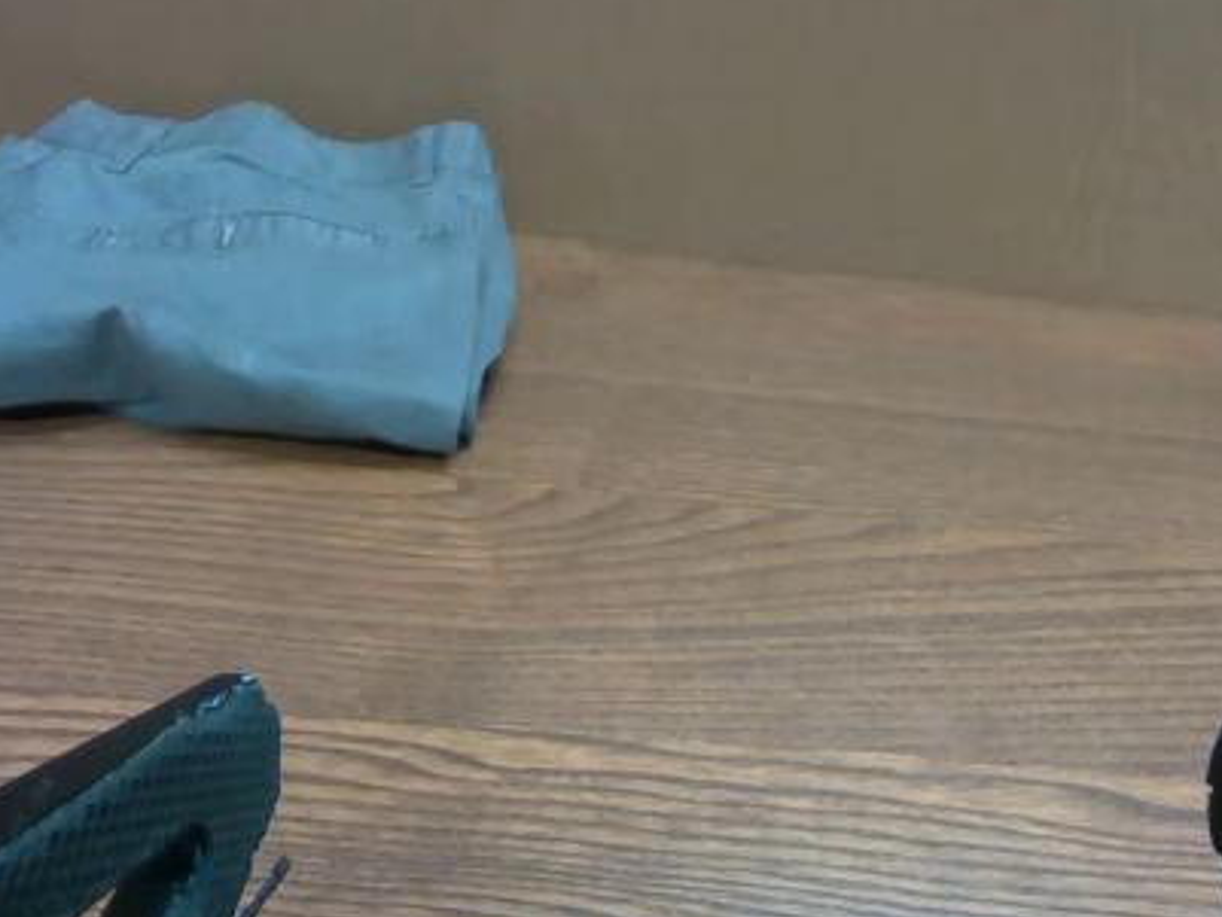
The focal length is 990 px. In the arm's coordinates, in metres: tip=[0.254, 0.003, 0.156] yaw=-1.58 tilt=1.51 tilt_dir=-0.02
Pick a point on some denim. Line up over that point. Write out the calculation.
Denim: at (223, 272)
Spot straight below the gripper: below the picture
Error right in the picture ≈ -0.212 m
Error up in the picture ≈ 0.325 m
Picture right, in the arm's axes = (cos(yaw), sin(yaw)) = (cos(-1.58), sin(-1.58)) = (-0.009, -1.000)
Picture up, in the arm's axes = (-sin(yaw), cos(yaw)) = (1.000, -0.009)
Move = error right · picture right + error up · picture up = -0.212 · (-0.009, -1.000) + 0.325 · (1.000, -0.009) = (0.327, 0.209) m
Target = tip + move = (0.254, 0.003) + (0.327, 0.209) = (0.581, 0.212) m
Length of the move = √(0.327² + 0.209²) = 0.388 m
Lined up already (within 0.02 m)? 0.388 ≥ 0.02, so no
